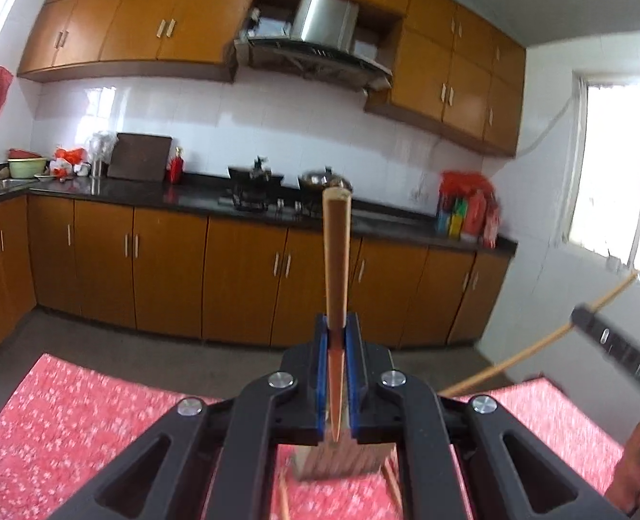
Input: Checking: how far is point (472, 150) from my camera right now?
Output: From where the picture was taken, point (472, 150) is about 1.99 m away.
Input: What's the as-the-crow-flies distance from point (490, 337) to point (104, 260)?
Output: Point (490, 337) and point (104, 260) sit about 2.47 m from each other.
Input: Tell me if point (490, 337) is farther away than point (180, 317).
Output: yes
